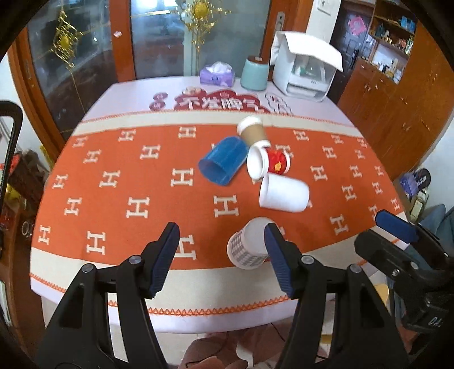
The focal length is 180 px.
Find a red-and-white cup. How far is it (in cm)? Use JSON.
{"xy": [264, 160], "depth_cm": 34.1}
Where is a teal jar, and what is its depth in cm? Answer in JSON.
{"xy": [254, 76], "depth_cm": 61.9}
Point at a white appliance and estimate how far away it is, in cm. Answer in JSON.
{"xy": [305, 62], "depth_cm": 56.5}
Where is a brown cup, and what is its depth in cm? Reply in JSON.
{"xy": [251, 131], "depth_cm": 40.6}
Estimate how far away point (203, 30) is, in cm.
56.4
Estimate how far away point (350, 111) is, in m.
1.825
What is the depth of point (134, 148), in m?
0.410
